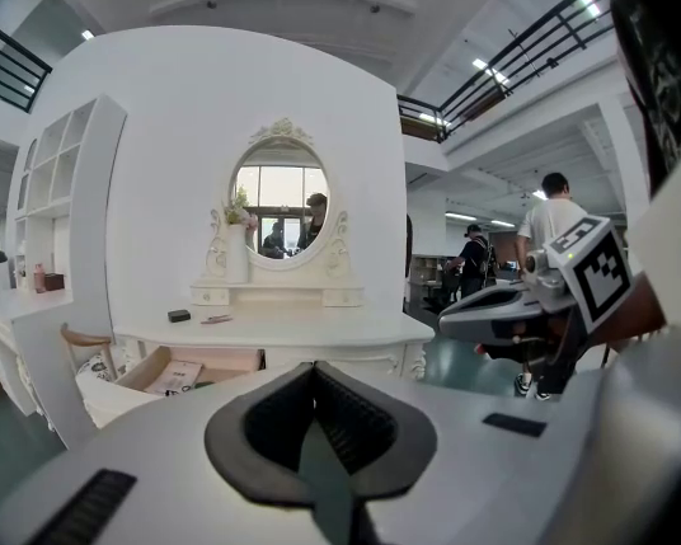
1. Which is further off, the spot at pixel <186, 342> or the spot at pixel <474, 151>?
The spot at pixel <474, 151>
2. The spot at pixel <399, 355> vs the spot at pixel <372, 391>, which is nearer the lens?
The spot at pixel <372, 391>
3. What's the camera depth reading for the spot at pixel <221, 319>?
20.5 inches
4. The spot at pixel <459, 221> — depth?
185.7 inches
5. The spot at pixel <292, 381> is how far from the camera?
3.3 inches
6. From the spot at pixel <474, 151>, how far is the spot at pixel <186, 342>?
146.9 inches
7. How far would I have to move to get from the spot at pixel <292, 381> to the spot at pixel <459, 221> in a straight line?
228.4 inches
8. Not the pixel distance, the real one: how far is the spot at pixel <221, 319> from the spot at pixel <372, 391>?
23.4 inches
